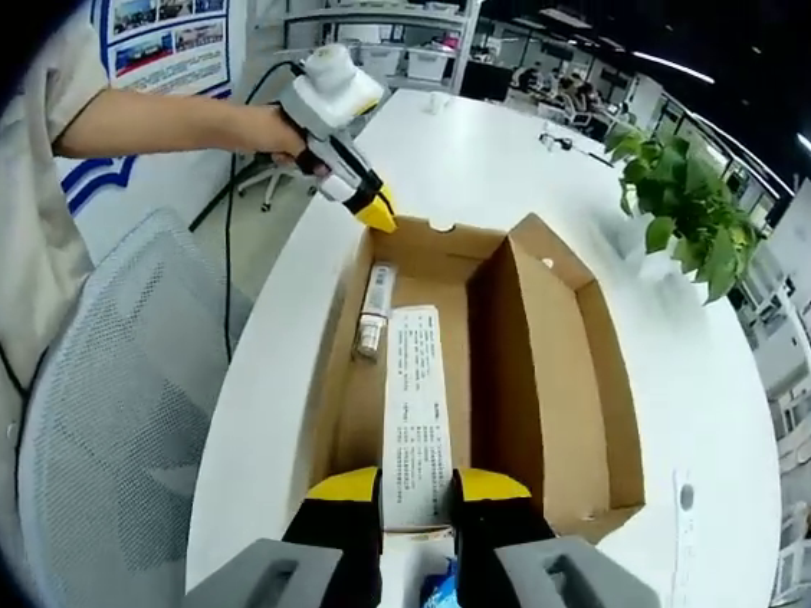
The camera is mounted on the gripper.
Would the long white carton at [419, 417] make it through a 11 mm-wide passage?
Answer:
No
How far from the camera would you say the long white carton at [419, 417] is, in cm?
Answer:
12 cm
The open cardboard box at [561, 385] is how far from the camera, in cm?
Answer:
25 cm
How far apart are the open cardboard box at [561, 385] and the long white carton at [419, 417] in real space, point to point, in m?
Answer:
0.18 m
